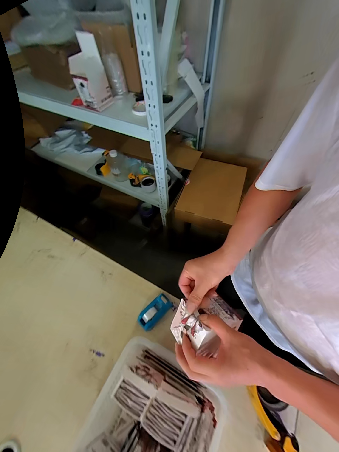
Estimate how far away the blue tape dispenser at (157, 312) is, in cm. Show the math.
Opposite edges: (140, 325), (168, 298)
Real size ≈ 12.4 cm
Apparent size = √((168 − 140)² + (325 − 298)²) = 39 px
Focal length ≈ 170 px
Distance from the camera = focal length × real size ÷ apparent size = 170 × 12.4 ÷ 39 = 54.1 cm
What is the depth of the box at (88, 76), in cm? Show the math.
Opposite edges: (76, 30), (102, 110)
Real size ≈ 30.5 cm
Apparent size = √((102 − 76)² + (110 − 30)²) = 84 px
Distance from the camera = focal length × real size ÷ apparent size = 170 × 30.5 ÷ 84 = 61.7 cm
